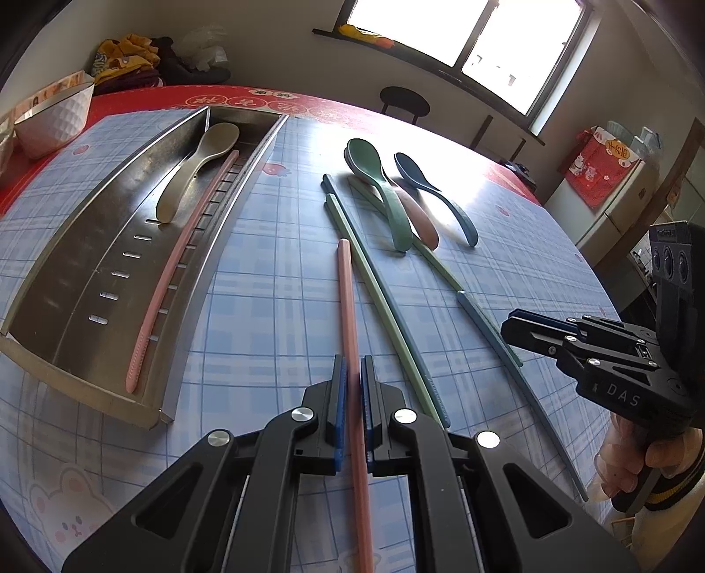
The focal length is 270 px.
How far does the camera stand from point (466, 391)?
14.6cm

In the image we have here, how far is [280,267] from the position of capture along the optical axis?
0.520 ft

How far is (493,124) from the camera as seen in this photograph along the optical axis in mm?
1197

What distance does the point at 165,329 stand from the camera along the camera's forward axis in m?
0.075

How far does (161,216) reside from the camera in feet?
0.469

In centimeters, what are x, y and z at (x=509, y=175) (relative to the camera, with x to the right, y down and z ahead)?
(45.3, -33.5, 62.3)

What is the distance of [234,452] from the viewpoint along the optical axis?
64 mm

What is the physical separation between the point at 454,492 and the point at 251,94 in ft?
1.894

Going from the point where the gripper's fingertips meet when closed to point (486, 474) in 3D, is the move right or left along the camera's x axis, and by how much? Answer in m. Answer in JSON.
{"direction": "right", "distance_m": 0.035}

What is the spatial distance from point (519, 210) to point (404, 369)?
1.513 ft

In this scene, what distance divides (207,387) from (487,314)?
0.199m

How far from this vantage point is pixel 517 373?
0.165m

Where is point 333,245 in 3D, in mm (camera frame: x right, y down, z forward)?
(-12, -33, 186)

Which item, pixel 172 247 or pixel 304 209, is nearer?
pixel 172 247

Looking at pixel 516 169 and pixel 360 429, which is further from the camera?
pixel 516 169

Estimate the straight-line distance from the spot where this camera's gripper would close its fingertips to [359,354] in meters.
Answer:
0.011

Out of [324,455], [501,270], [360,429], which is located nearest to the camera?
[324,455]

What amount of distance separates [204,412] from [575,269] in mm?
571

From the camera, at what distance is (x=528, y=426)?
0.466ft

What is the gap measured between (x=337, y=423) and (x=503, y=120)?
1.779 m

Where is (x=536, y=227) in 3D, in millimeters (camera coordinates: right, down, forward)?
(347, -122, 411)

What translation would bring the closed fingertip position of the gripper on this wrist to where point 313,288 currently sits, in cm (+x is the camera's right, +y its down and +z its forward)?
(-2.1, -3.7, 2.7)

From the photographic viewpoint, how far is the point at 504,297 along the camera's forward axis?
0.725 feet

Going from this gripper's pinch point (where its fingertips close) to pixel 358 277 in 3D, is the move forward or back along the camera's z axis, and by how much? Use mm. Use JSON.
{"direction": "forward", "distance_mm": 43}

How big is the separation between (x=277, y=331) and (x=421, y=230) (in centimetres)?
14.5

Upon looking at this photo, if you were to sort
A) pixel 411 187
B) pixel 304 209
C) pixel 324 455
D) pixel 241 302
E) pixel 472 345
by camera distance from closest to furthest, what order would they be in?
pixel 324 455, pixel 241 302, pixel 472 345, pixel 304 209, pixel 411 187

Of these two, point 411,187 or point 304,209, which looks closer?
point 304,209
